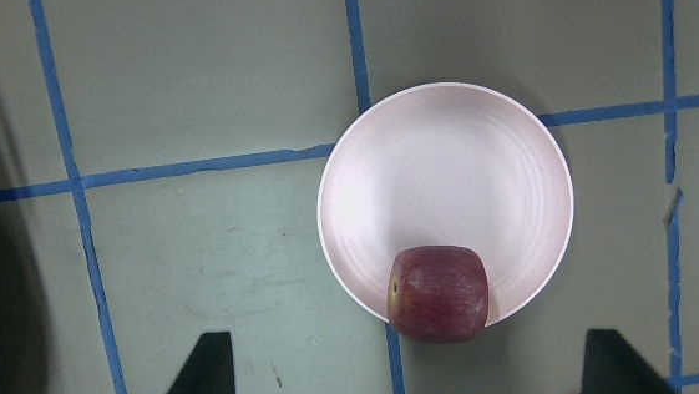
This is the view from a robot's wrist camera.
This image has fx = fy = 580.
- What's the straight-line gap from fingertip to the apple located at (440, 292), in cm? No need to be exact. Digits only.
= 25
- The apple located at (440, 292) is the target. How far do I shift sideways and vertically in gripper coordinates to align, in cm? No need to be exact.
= right by 4 / down by 7
